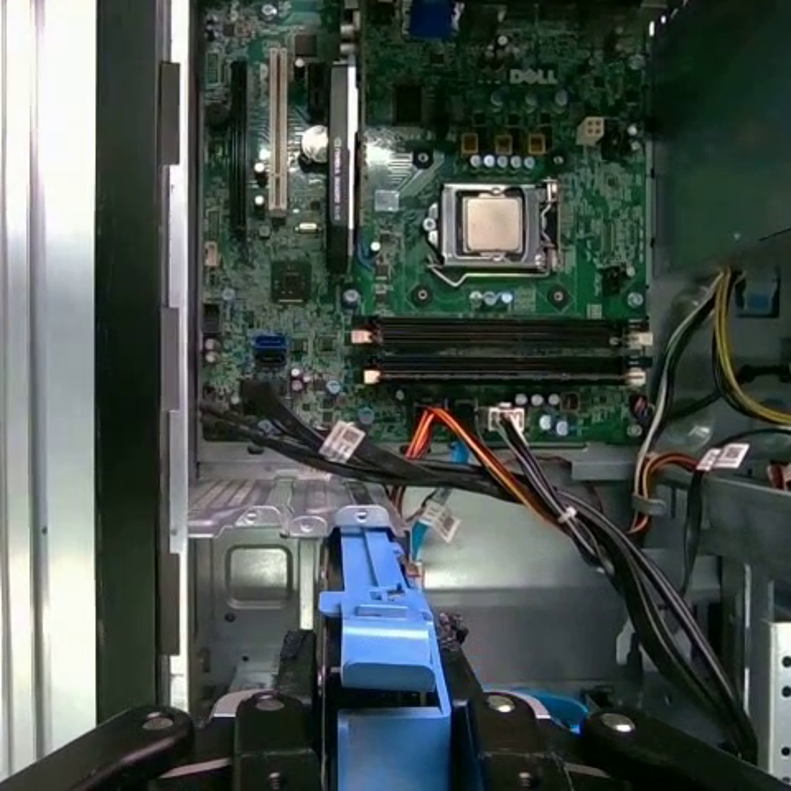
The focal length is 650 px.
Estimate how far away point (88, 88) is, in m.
0.369
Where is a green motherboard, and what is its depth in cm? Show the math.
Position in the image: (510, 111)
Endpoints: (422, 405), (427, 32)
Size in pixels = sqrt((427 - 422)^2 + (405 - 32)^2) = 373 px
Physical size ≈ 20.4 cm
Distance = focal length * physical size / size in pixels = 650 * 20.4 / 373 = 35.5 cm
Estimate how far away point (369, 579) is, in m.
0.159
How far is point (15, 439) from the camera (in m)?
0.368
